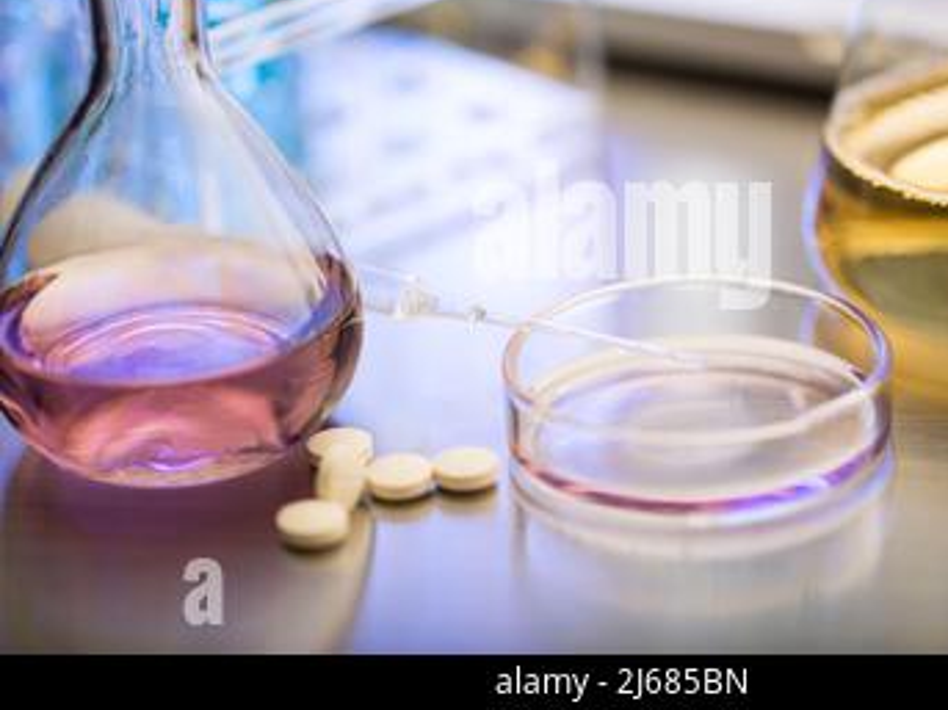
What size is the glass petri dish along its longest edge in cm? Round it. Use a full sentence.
The longest visible dimension of the glass petri dish is 6 centimeters.

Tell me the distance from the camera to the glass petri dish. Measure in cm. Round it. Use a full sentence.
In this image, the depth of the glass petri dish is roughly 55 centimeters.

